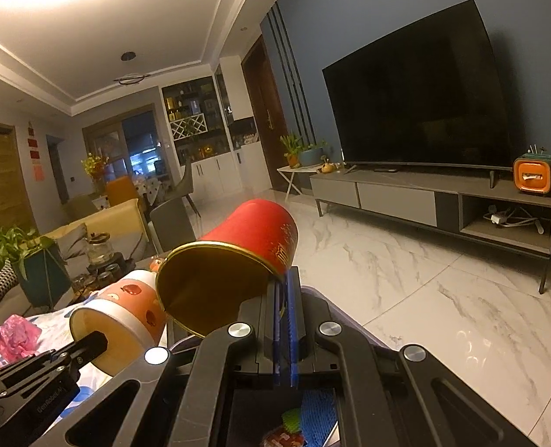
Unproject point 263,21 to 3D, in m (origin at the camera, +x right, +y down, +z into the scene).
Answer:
(-0.185, -2.665, 2.831)

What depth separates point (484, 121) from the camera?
0.945 meters

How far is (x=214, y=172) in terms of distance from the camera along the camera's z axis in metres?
4.920

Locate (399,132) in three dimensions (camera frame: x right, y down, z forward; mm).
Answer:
(797, -581, 1540)

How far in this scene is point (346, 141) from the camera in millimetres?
2077

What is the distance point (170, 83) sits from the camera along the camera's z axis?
4319 millimetres

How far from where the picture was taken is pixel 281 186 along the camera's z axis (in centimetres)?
417.5

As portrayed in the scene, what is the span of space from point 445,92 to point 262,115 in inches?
134.70

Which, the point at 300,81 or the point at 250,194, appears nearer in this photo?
the point at 300,81

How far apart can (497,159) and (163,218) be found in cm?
231.2

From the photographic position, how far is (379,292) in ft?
3.867

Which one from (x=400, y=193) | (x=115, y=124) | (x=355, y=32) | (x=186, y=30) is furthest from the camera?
(x=115, y=124)

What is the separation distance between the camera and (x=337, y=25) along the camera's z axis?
1.739 m

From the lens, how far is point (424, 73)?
3.808ft

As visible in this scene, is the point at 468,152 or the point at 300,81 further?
the point at 300,81

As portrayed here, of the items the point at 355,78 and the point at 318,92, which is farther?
the point at 318,92

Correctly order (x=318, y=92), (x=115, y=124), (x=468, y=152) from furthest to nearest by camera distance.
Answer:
(x=115, y=124), (x=318, y=92), (x=468, y=152)

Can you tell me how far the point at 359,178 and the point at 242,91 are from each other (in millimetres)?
3315

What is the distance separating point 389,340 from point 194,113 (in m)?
4.951

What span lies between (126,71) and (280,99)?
2728mm

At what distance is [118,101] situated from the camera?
415.5 centimetres

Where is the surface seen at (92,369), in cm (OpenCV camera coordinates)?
(-24.5, 19.8, 26.0)

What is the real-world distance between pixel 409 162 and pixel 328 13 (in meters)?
1.484
